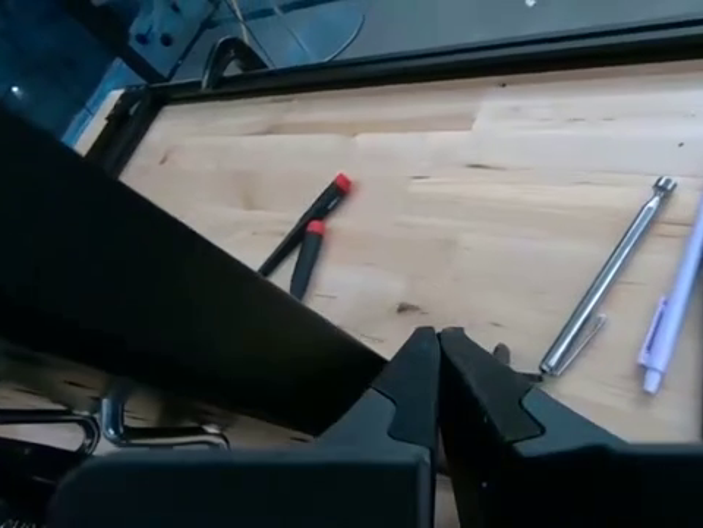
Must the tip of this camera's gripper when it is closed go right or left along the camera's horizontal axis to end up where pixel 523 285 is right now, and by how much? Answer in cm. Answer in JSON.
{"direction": "right", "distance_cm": 8.4}

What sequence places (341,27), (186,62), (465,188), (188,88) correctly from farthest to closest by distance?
(186,62), (341,27), (188,88), (465,188)

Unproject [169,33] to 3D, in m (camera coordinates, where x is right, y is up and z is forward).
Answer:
(-1.082, 1.379, 2.923)

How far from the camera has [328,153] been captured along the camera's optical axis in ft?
1.425

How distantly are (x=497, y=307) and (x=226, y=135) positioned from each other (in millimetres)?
389

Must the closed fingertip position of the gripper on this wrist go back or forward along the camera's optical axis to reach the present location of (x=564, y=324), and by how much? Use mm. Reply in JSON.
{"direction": "forward", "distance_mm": 147}

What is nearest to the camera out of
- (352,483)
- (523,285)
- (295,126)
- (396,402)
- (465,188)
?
(352,483)

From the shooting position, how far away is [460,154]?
351 mm

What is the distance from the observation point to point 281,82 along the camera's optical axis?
1.699ft

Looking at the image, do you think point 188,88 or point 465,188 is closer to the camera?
point 465,188

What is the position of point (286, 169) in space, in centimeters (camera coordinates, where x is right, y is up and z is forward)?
(-6.0, 8.9, 45.6)

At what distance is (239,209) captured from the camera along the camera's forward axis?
1.532 ft

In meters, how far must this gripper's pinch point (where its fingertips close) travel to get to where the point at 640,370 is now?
0.175

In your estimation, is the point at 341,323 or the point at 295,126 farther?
the point at 295,126

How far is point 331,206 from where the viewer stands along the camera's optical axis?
0.396 metres

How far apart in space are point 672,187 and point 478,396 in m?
0.255

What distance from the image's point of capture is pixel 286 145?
0.474 meters

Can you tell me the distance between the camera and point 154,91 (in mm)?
670

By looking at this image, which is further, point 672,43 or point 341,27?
point 341,27

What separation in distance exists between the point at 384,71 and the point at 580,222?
23.7cm

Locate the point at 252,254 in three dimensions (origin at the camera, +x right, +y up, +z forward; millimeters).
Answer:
(-85, 8, 424)

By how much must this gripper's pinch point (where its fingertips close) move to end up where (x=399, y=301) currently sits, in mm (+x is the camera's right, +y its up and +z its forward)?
(13, -7, 213)

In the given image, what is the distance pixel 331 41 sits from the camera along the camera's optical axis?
206.8 centimetres

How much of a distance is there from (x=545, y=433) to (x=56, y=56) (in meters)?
2.870

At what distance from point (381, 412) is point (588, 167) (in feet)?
0.918

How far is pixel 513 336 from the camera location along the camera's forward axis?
26.7cm

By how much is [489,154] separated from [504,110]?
0.040 m
